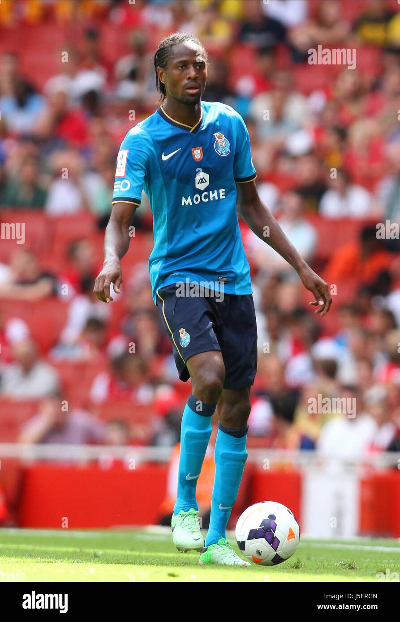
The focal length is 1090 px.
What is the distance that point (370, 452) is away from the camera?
10664mm

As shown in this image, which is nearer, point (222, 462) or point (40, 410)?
point (222, 462)

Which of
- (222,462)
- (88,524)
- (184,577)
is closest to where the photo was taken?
(184,577)

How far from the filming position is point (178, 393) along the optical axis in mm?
12289

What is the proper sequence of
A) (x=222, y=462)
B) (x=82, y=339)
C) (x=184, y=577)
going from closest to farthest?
(x=184, y=577)
(x=222, y=462)
(x=82, y=339)

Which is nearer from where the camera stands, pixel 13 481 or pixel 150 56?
pixel 13 481

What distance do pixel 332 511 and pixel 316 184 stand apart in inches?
215

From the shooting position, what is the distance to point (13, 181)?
51.5 ft

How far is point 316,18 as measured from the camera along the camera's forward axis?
57.8 ft

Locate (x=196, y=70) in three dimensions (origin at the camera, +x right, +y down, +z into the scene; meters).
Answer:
(-0.02, -1.29, 5.82)

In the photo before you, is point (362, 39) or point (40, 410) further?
point (362, 39)

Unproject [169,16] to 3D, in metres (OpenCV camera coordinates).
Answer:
(-0.51, -4.97, 18.42)

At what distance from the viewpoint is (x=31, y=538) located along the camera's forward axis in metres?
8.06

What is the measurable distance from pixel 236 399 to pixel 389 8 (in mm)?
12888

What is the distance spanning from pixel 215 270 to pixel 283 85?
10660mm

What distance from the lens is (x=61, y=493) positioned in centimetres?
1088

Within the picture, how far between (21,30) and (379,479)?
12.8 m

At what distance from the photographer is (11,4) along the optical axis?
19.8 metres

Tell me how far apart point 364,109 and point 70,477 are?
25.8ft

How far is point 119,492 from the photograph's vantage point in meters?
10.7

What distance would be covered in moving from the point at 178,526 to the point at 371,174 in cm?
1003

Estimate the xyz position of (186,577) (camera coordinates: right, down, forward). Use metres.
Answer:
(-0.06, 1.14, 4.64)

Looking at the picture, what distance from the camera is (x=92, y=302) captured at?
13.8m
